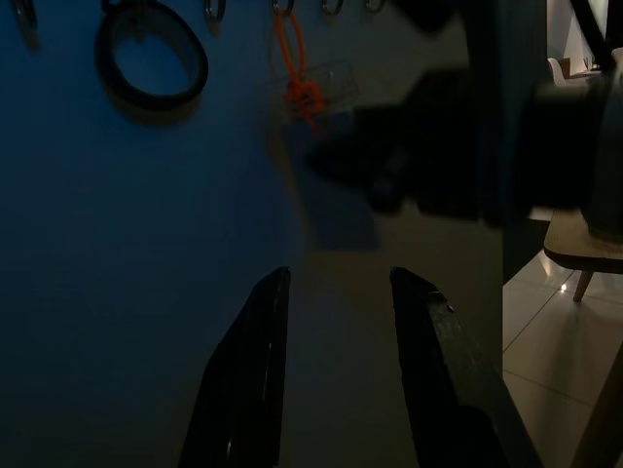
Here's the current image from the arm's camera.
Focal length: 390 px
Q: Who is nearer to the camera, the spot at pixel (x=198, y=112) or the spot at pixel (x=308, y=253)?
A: the spot at pixel (x=198, y=112)
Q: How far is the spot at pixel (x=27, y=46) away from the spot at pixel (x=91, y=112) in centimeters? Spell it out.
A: three centimetres
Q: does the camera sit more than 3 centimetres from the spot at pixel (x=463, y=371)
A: yes
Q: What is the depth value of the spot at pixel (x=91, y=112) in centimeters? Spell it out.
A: sixteen centimetres
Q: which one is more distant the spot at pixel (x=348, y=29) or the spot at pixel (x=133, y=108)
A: the spot at pixel (x=348, y=29)
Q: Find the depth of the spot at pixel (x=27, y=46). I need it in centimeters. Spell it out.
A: fourteen centimetres
